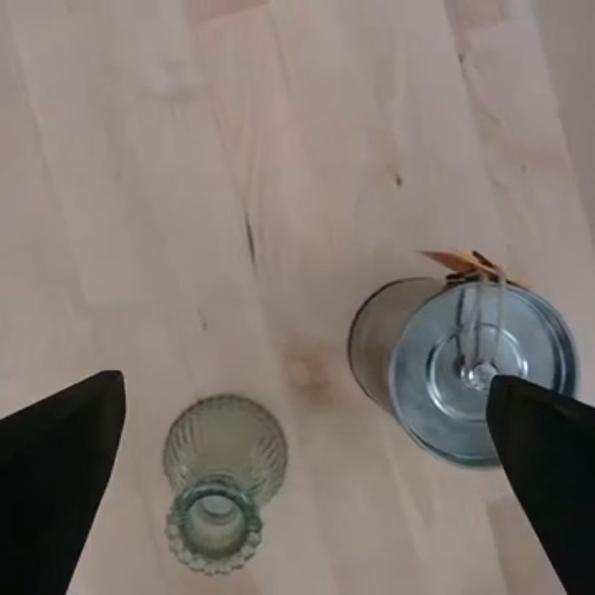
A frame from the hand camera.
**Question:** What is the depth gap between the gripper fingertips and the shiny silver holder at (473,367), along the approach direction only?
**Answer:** I'd say 10 cm.

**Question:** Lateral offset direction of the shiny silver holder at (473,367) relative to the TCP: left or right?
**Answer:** Hmm, right.

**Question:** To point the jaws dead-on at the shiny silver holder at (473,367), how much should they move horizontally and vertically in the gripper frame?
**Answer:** The gripper should go 8 cm right and 4 cm down.

